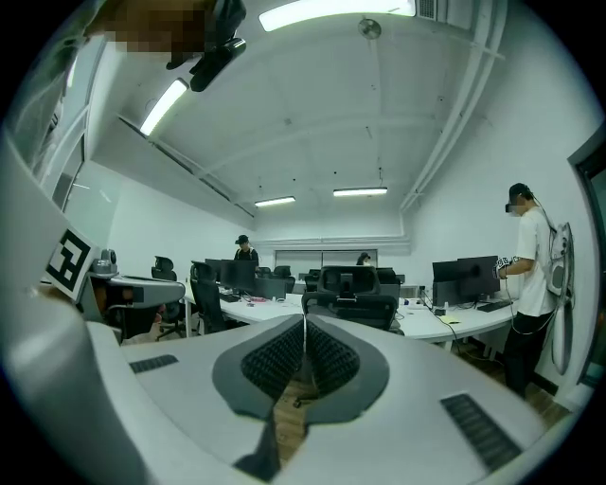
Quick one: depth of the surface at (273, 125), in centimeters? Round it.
213cm

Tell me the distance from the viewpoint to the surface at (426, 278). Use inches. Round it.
108in

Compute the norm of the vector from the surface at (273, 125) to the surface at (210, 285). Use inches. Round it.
107in

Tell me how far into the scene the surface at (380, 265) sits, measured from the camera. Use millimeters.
3956mm

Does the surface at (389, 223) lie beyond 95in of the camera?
Yes

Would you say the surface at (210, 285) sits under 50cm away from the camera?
No

